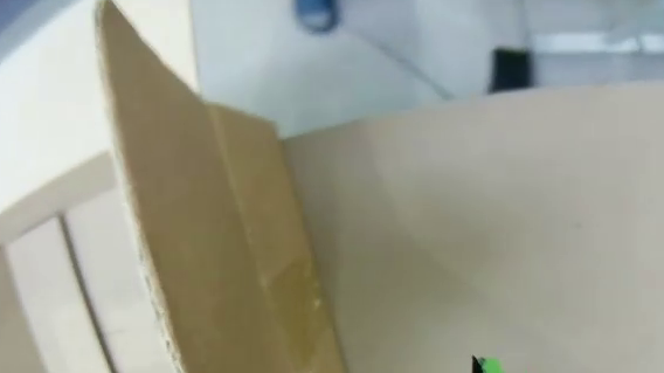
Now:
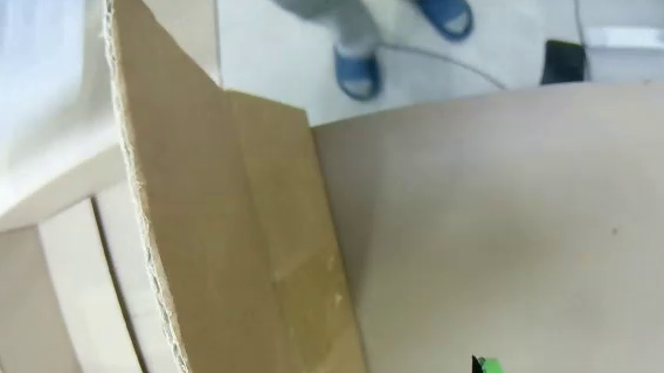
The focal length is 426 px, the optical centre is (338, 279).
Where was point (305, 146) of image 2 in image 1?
[278, 159]
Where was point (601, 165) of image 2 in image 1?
[562, 166]
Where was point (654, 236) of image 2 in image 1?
[615, 231]
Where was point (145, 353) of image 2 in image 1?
[119, 371]
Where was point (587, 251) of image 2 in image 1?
[552, 249]
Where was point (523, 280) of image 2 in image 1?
[491, 279]
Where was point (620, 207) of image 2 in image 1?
[581, 205]
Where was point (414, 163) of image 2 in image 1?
[382, 171]
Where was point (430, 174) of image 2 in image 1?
[398, 181]
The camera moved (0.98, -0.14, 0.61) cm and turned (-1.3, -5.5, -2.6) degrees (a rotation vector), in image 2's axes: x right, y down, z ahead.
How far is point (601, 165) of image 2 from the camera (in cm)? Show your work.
In image 1: (562, 166)
Lens distortion: too large to triangulate
Depth ~ 22.1 cm
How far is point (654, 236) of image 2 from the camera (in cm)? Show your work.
In image 1: (615, 231)
Lens distortion: too large to triangulate
Depth ~ 21.8 cm
